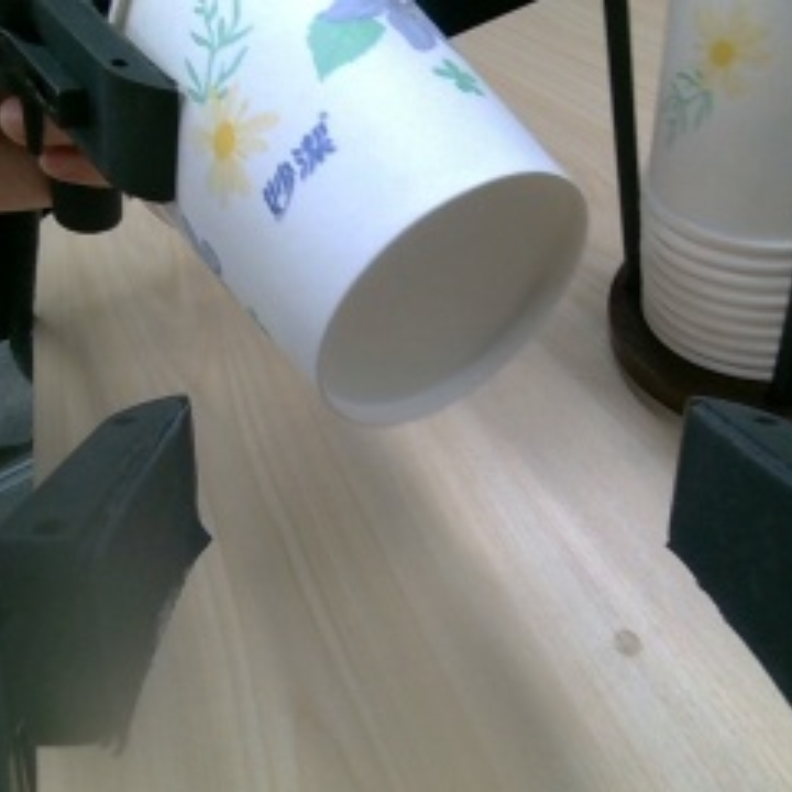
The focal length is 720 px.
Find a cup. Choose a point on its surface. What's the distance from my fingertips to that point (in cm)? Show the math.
Where the fingertips would meet: pixel (428, 436), depth ≈ 11.2 cm
Cup: pixel (367, 212), depth ≈ 10.2 cm
Forward = object depth - fingertip depth = 10.2 - 11.2 = -1.0 cm
Right of the fingertips ≈ -0.9 cm
Down from the fingertips ≈ -3.2 cm
Straight-line distance = √(forward² + right² + down²) = √((-1.0)² + (-0.9)² + (-3.2)²) = 3.5 cm
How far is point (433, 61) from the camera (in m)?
0.108
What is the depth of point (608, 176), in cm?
31.6
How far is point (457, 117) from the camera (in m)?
0.104
